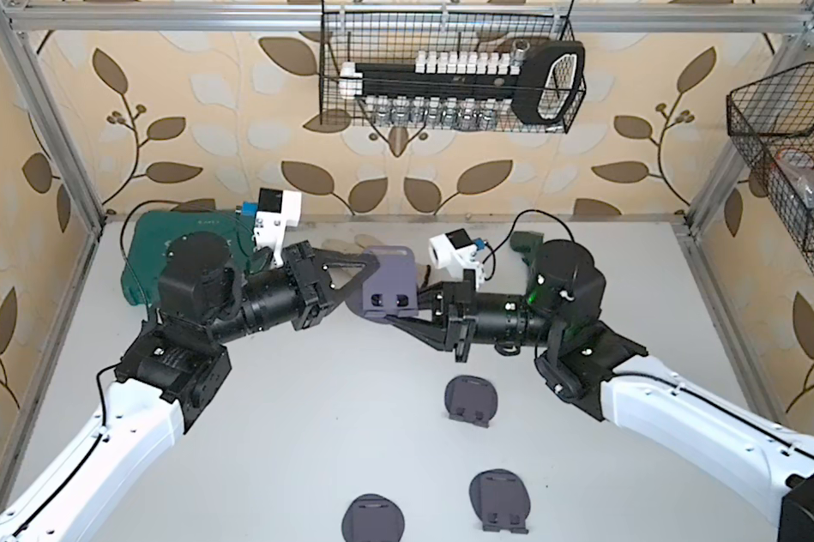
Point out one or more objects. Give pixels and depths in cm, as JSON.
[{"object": "grey phone stand", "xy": [372, 526], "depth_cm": 85.5}, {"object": "socket set in basket", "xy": [539, 81], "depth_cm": 84.7}, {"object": "grey phone stand", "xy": [498, 497], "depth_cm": 88.0}]
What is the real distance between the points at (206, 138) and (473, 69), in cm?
51.0
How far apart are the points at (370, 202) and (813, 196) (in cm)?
71.7
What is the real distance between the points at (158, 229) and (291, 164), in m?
0.271
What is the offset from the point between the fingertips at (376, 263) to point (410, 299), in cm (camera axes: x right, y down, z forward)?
3.7, 3.9, -0.3
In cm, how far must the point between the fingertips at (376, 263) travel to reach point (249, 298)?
14.7
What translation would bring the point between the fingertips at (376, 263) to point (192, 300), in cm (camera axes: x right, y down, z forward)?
-16.1, 3.5, -14.2
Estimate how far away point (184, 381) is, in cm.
54.7
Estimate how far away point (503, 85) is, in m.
0.865
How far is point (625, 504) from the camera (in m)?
0.845
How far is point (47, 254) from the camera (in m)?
1.078
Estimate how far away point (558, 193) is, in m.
1.210
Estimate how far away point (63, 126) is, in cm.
109.5
